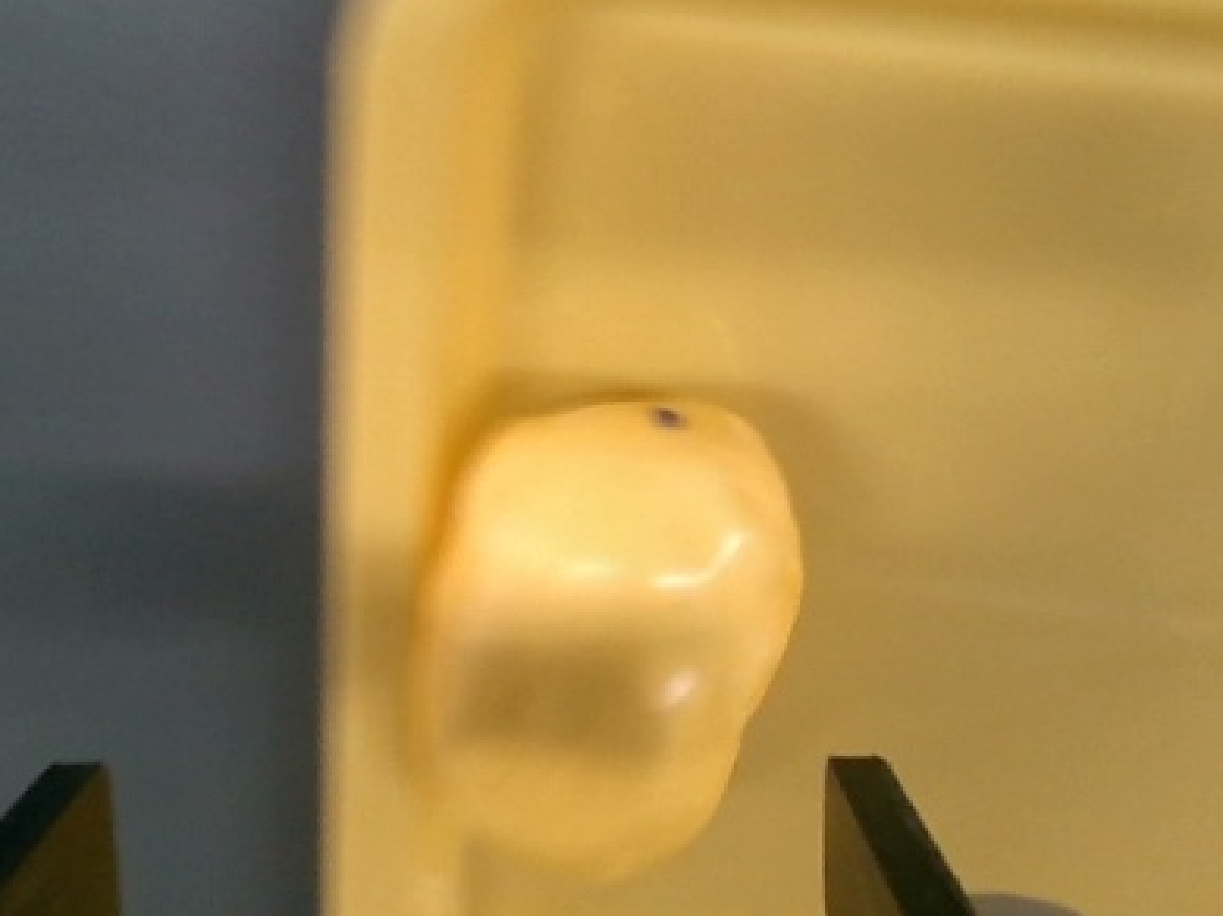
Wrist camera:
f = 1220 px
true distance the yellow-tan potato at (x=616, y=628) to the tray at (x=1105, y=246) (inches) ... 4
